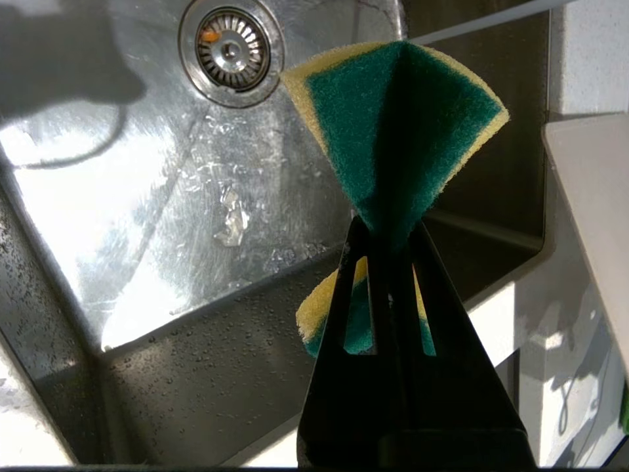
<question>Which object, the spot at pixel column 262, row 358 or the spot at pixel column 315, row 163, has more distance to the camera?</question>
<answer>The spot at pixel column 315, row 163, I'd say.</answer>
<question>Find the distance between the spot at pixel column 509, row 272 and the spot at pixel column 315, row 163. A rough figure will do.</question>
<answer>That's roughly 269 millimeters.</answer>
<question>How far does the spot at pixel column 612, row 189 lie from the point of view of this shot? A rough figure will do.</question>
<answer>Estimated at 434 millimeters.</answer>
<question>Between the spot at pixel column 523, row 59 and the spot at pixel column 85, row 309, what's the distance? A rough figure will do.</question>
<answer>Approximately 519 millimeters.</answer>
